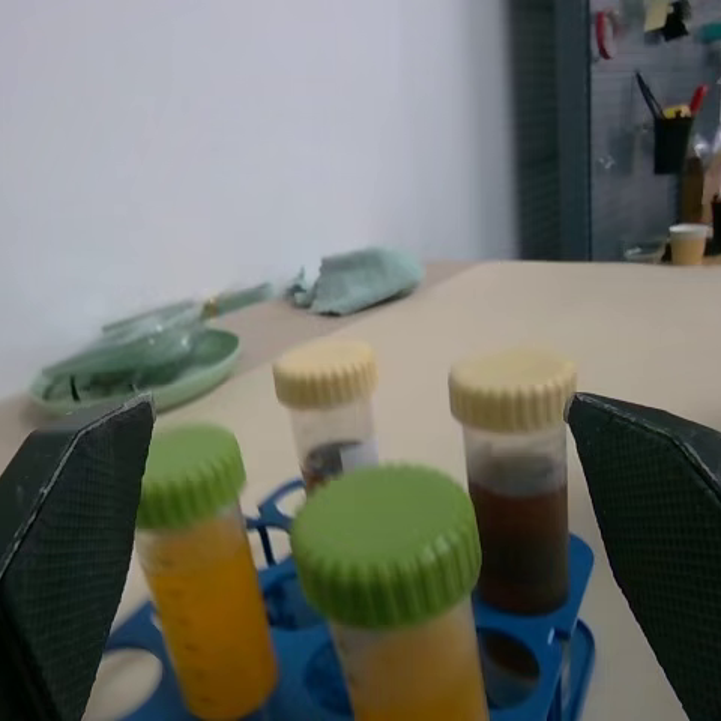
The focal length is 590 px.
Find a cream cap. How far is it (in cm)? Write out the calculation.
Position in the image: (511, 391)
Edges: (449, 390), (574, 390)
Size in pixels = 574 - 449 = 125 px
True size ~ 3.1 cm
Depth = focal length * true size / size in pixels = 590 * 3.1 / 125 = 14.6 cm
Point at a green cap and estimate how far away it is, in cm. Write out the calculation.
Position in the image: (385, 539)
Edges: (296, 562), (476, 530)
Size in pixels = sqrt((476 - 296)**2 + (562 - 530)**2) = 183 px
True size ~ 3.3 cm
Depth = focal length * true size / size in pixels = 590 * 3.3 / 183 = 10.6 cm
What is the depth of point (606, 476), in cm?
8.8
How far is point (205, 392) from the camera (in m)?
0.53
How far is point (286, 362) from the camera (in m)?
0.20
